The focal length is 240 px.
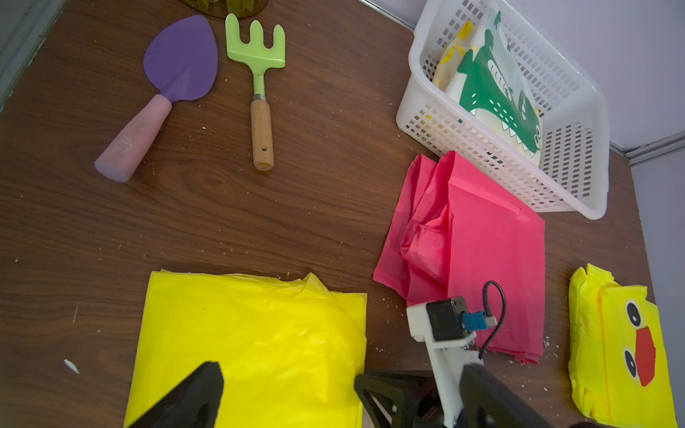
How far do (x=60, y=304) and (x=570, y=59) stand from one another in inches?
28.70

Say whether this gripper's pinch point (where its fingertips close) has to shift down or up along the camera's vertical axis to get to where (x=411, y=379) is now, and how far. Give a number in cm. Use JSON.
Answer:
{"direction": "down", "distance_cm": 9.0}

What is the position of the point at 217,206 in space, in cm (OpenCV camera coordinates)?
(-14.2, -2.4, 27.2)

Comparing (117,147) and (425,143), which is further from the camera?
(425,143)

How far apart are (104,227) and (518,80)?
0.603 metres

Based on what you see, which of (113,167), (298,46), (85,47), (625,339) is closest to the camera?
(113,167)

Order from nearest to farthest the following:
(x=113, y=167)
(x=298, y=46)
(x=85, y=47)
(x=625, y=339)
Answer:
(x=113, y=167), (x=85, y=47), (x=298, y=46), (x=625, y=339)

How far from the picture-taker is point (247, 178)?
290 millimetres

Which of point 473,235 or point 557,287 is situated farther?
point 557,287

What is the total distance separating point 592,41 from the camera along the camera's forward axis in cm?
44.9

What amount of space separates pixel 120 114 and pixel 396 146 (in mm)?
347

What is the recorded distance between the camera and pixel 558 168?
41.7 centimetres

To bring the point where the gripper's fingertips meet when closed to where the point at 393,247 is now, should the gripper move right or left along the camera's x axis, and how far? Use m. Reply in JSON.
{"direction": "right", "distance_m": 0.070}

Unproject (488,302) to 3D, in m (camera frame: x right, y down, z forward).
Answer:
(0.189, 0.089, 0.310)

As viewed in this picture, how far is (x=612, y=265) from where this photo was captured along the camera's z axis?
51.2 cm

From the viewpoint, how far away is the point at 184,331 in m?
0.230

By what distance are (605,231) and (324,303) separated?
2.153 feet

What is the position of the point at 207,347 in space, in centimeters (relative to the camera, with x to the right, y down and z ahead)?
(-13.2, 10.8, 23.3)

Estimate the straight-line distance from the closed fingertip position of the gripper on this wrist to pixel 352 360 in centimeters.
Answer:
20.4

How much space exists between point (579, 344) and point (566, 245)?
17.2 centimetres

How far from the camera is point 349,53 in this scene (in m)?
0.391

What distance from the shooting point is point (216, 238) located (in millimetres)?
265

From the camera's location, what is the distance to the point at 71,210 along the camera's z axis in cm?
22.8

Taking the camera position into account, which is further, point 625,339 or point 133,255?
point 625,339

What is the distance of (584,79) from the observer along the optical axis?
1.333ft

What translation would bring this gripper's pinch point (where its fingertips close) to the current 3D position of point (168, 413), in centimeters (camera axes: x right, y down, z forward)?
(-4.9, -0.2, -2.9)

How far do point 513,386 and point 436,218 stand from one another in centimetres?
26.8
